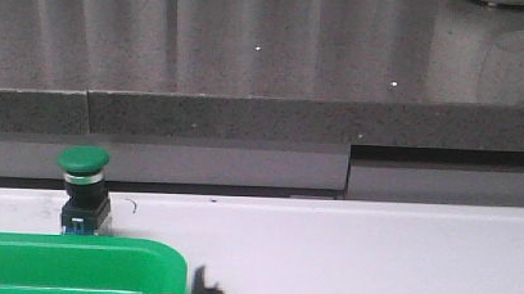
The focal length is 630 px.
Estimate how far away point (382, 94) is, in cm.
52.9
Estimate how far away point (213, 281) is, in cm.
44.4
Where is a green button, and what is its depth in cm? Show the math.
Location: (76, 159)
Endpoints: (58, 161), (108, 161)
Size in pixels = 108 − 58 = 50 px
Real size ≈ 3.5 cm
Depth = focal length × real size ÷ size in pixels = 630 × 3.5 ÷ 50 = 44.1 cm
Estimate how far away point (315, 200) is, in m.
0.55
